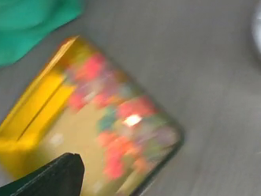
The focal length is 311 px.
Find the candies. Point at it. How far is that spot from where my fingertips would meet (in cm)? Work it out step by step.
Where the fingertips would meet: pixel (171, 159), depth ≈ 14.9 cm
Candies: pixel (115, 121), depth ≈ 36.1 cm
Ahead = object depth - fingertip depth = 36.1 - 14.9 = 21.2 cm
Right of the fingertips ≈ -7.0 cm
Down from the fingertips ≈ -1.9 cm
Straight-line distance = √(ahead² + right² + down²) = √(21.2² + (-7.0)² + (-1.9)²) = 22.4 cm
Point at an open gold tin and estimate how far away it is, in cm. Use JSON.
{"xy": [91, 129], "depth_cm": 37.2}
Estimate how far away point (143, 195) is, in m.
0.362
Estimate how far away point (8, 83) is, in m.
0.411
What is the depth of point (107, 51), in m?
0.376
